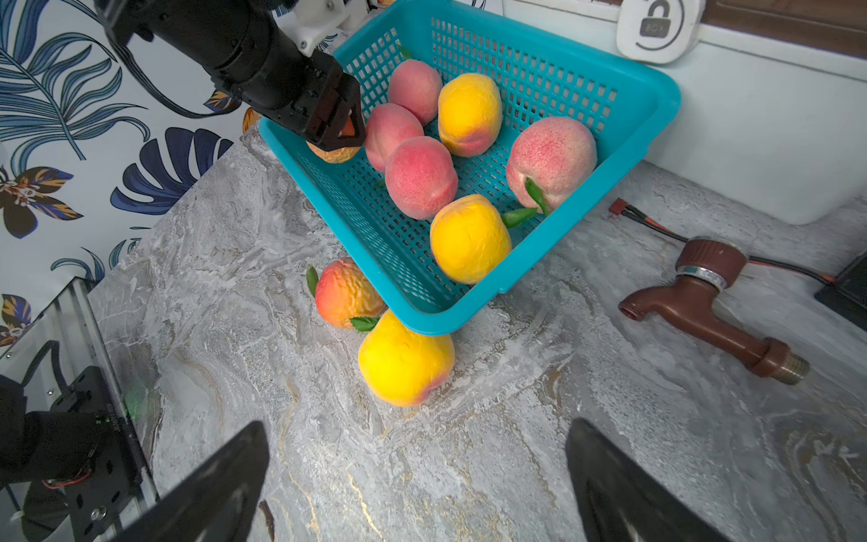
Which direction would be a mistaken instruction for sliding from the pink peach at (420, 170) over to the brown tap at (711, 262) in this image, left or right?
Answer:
left
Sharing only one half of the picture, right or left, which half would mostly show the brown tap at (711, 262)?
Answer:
right
